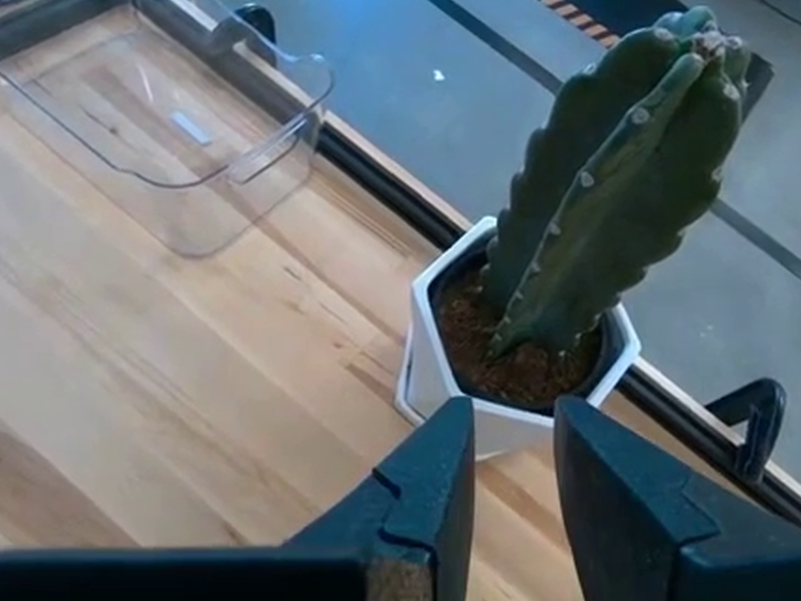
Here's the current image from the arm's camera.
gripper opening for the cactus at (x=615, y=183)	2.7 inches
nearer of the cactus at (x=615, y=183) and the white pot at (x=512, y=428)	the cactus
